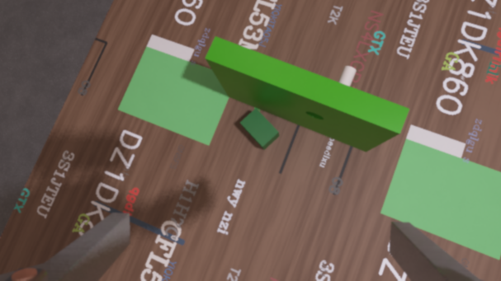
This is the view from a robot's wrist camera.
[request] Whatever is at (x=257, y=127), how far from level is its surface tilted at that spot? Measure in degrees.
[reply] 0°.
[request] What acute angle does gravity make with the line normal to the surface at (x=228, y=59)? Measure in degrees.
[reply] 0°.
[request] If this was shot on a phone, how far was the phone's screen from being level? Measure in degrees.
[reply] 10°.
